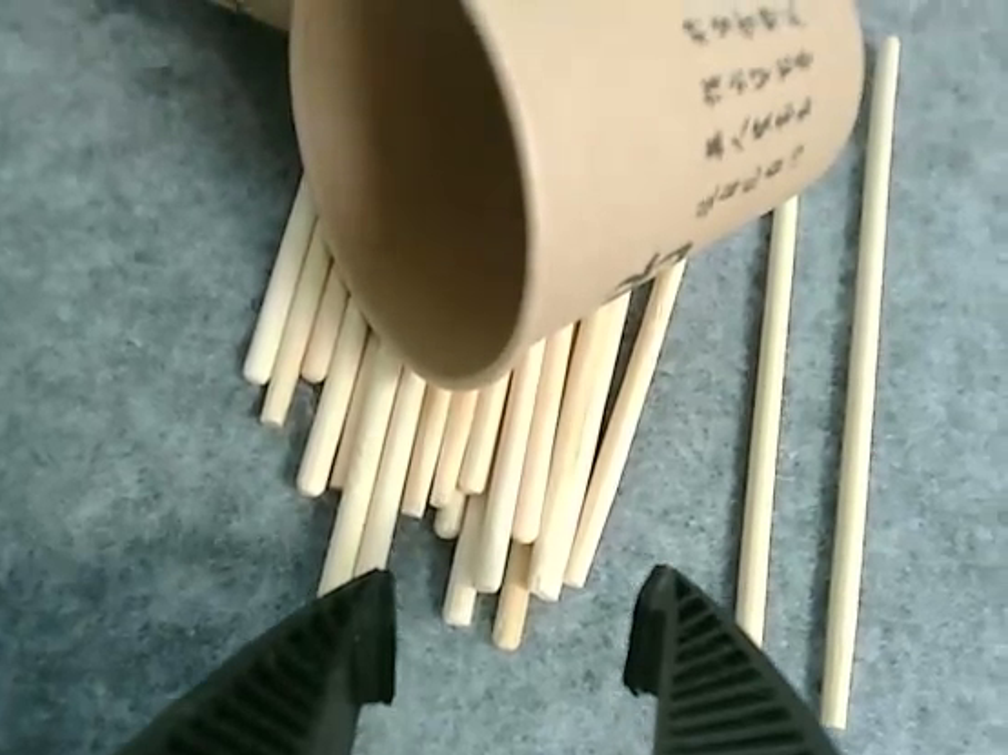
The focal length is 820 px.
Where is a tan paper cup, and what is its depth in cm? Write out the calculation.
Location: (464, 204)
Opposite edges: (313, 192), (792, 192)
Span in the image = 792 - 313 = 479 px
Actual span: about 9.6 cm
Depth = focal length * actual span / span in the image = 820 * 9.6 / 479 = 16.4 cm
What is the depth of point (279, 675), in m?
0.101
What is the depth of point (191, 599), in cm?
15.4
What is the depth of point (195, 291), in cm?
17.3
